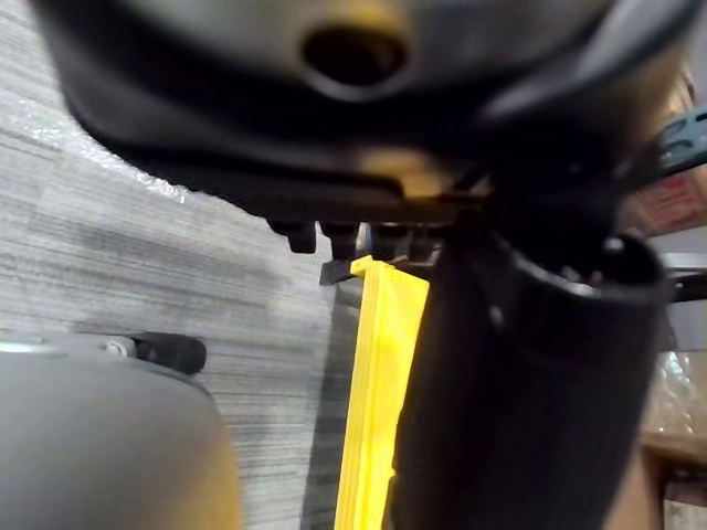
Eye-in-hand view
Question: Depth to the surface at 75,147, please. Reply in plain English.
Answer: The estimated depth of the surface at 75,147 from the camera is 53 centimeters.

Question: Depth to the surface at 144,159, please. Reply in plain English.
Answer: The estimated depth of the surface at 144,159 from the camera is 6 centimeters.

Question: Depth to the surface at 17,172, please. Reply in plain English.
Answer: The estimated depth of the surface at 17,172 from the camera is 48 centimeters.

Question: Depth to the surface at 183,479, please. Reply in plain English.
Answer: The estimated depth of the surface at 183,479 from the camera is 15 centimeters.

